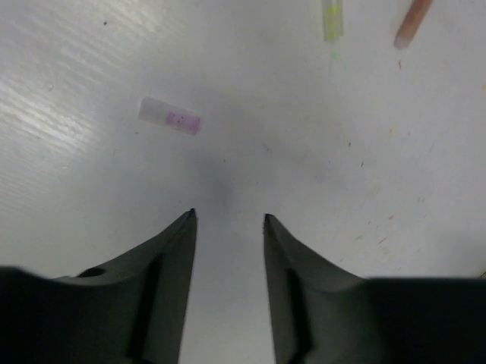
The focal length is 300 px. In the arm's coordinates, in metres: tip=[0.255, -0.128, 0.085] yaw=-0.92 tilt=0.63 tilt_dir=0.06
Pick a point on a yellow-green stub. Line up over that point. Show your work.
Yellow-green stub: at (332, 19)
Going straight down, the gripper lands at: (193, 170)
Offset right in the image ~ 0.104 m
Offset up in the image ~ 0.105 m
Image right, in the arm's axes = (cos(yaw), sin(yaw)) = (cos(-0.92), sin(-0.92)) = (0.606, -0.796)
Image up, in the arm's axes = (-sin(yaw), cos(yaw)) = (0.796, 0.606)
Move = offset right * image right + offset up * image up = 0.104 * (0.606, -0.796) + 0.105 * (0.796, 0.606) = (0.147, -0.019) m
Target = tip + move = (0.255, -0.128) + (0.147, -0.019) = (0.402, -0.147) m
Length of the move = sqrt(0.147**2 + (-0.019)**2) = 0.148 m
Lined up before the move (within 0.02 m)? 0.148 >= 0.02, so no
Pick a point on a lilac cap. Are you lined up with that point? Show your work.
Lilac cap: at (170, 116)
Going straight down, the gripper lands at: (193, 170)
Offset right in the image ~ -0.013 m
Offset up in the image ~ 0.040 m
Image right, in the arm's axes = (cos(yaw), sin(yaw)) = (cos(-0.92), sin(-0.92)) = (0.606, -0.796)
Image up, in the arm's axes = (-sin(yaw), cos(yaw)) = (0.796, 0.606)
Move = offset right * image right + offset up * image up = -0.013 * (0.606, -0.796) + 0.040 * (0.796, 0.606) = (0.024, 0.035) m
Target = tip + move = (0.255, -0.128) + (0.024, 0.035) = (0.279, -0.093) m
Length of the move = sqrt(0.024**2 + 0.035**2) = 0.042 m
Lined up (within 0.02 m)? 0.042 >= 0.02, so no
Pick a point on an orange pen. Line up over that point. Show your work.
Orange pen: at (412, 21)
Going straight down, the gripper lands at: (193, 170)
Offset right in the image ~ 0.176 m
Offset up in the image ~ 0.107 m
Image right, in the arm's axes = (cos(yaw), sin(yaw)) = (cos(-0.92), sin(-0.92)) = (0.606, -0.796)
Image up, in the arm's axes = (-sin(yaw), cos(yaw)) = (0.796, 0.606)
Move = offset right * image right + offset up * image up = 0.176 * (0.606, -0.796) + 0.107 * (0.796, 0.606) = (0.192, -0.075) m
Target = tip + move = (0.255, -0.128) + (0.192, -0.075) = (0.447, -0.203) m
Length of the move = sqrt(0.192**2 + (-0.075)**2) = 0.206 m
Lined up before the move (within 0.02 m)? 0.206 >= 0.02, so no
